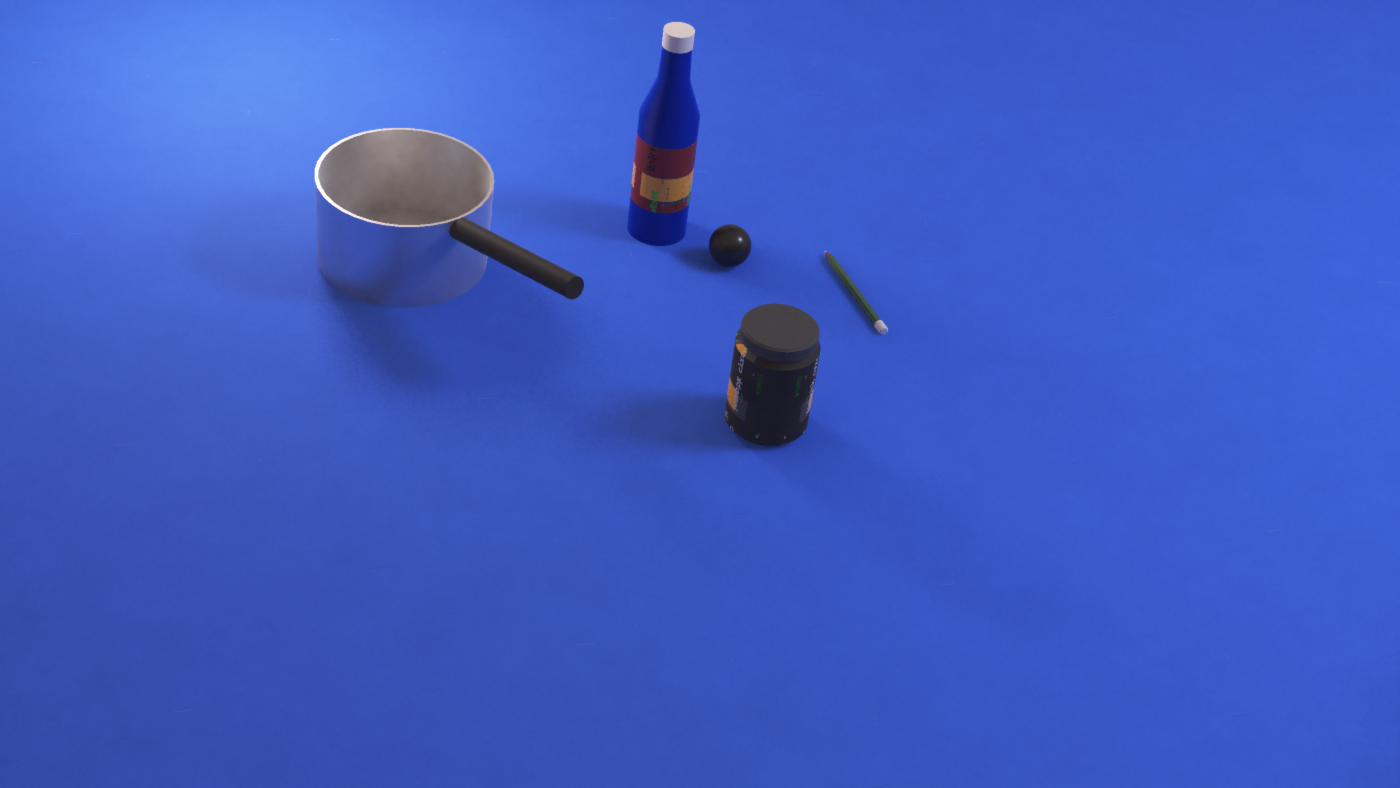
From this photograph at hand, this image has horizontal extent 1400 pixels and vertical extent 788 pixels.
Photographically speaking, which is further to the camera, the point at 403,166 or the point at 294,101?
the point at 294,101

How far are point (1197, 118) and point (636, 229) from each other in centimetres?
72.0

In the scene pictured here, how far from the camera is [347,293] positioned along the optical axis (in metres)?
2.201

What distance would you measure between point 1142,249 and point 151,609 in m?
1.109

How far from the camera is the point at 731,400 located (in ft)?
6.829

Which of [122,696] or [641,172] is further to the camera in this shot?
[641,172]

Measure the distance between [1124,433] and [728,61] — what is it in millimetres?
717

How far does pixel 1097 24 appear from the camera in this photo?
2.781 metres

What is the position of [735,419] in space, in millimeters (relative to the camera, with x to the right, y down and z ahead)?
(32, 23, 2084)

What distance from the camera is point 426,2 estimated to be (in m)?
2.651

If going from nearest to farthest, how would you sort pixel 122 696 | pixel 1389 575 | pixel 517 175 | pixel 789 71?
pixel 122 696, pixel 1389 575, pixel 517 175, pixel 789 71

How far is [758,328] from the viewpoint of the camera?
6.697 ft

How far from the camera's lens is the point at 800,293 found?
89.83 inches

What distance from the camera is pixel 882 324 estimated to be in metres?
2.240

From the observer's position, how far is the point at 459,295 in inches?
87.33

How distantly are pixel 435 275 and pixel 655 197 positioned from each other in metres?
0.244

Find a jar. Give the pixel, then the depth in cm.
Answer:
(773,374), 203.3 cm

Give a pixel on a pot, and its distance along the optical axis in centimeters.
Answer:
(414, 195), 230.9 centimeters

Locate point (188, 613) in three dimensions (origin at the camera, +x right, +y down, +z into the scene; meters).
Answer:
(-0.410, 0.176, 1.849)
